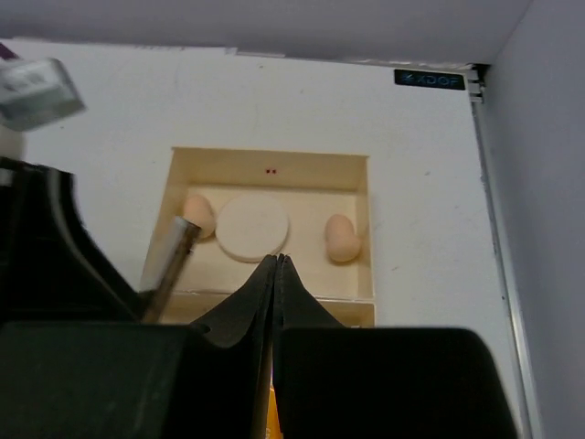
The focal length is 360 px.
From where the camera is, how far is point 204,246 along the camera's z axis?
1.406 ft

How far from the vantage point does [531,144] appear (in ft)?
1.50

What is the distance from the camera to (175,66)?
1.838 feet

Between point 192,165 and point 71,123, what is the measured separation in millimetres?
224

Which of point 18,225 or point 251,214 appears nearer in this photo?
point 18,225

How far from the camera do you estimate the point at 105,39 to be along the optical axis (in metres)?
0.59

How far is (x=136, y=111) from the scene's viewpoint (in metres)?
0.52

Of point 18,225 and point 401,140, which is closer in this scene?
point 18,225

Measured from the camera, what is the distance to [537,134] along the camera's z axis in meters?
0.45

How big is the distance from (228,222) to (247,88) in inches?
9.13

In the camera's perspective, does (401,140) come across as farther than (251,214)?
Yes

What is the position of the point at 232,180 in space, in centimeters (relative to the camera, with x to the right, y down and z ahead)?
(-7.7, -5.7, 45.8)

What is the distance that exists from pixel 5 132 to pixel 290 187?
1.018ft

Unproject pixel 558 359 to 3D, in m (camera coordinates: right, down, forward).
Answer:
(0.284, 0.144, 0.377)

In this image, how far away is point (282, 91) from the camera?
539 mm

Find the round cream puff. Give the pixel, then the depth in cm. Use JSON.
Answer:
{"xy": [256, 227], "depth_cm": 42.8}

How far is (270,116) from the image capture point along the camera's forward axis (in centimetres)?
51.7

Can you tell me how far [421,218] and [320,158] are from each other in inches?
6.03
